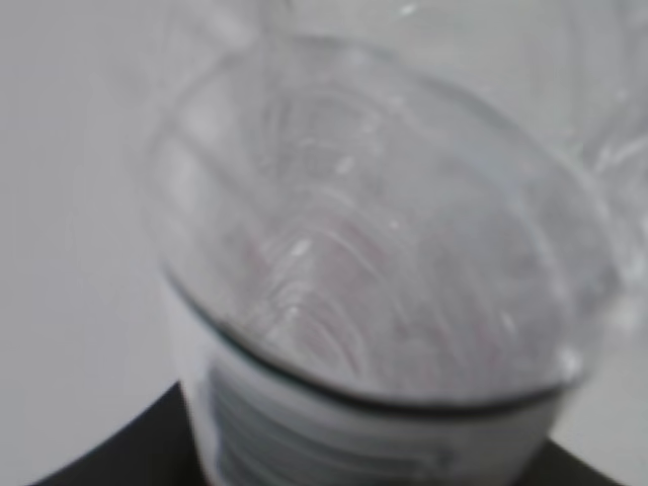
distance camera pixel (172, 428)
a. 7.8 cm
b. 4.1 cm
a
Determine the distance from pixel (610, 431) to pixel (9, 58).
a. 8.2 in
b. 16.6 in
b
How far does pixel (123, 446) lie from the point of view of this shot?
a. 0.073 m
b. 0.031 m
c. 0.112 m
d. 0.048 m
a
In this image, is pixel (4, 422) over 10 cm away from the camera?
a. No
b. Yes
b
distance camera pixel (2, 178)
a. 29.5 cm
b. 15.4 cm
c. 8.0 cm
a
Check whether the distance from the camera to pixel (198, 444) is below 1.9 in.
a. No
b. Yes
a
